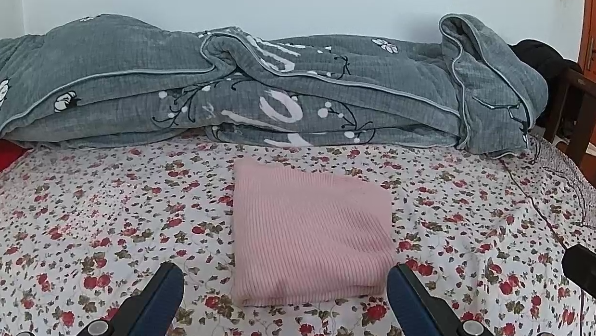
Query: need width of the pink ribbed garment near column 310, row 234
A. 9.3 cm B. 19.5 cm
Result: B
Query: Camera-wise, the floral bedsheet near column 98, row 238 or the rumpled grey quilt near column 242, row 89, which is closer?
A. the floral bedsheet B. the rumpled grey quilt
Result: A
